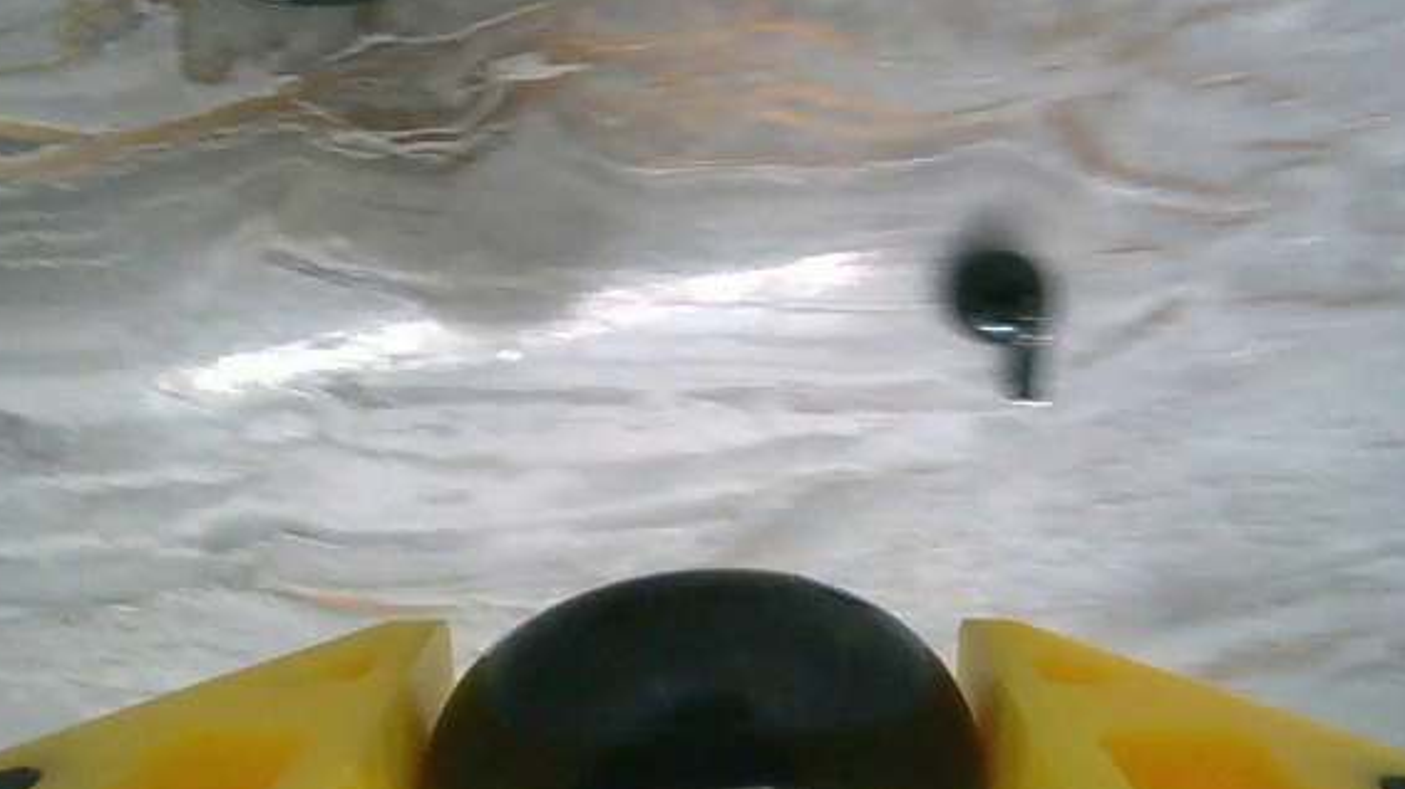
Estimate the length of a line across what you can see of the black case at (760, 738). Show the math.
True size: about 4.2 cm
Opposite edges: (433, 738), (976, 738)
Size in pixels = 976 - 433 = 543 px
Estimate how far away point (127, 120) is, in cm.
10.7
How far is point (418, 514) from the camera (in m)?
0.14
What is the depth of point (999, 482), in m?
0.18
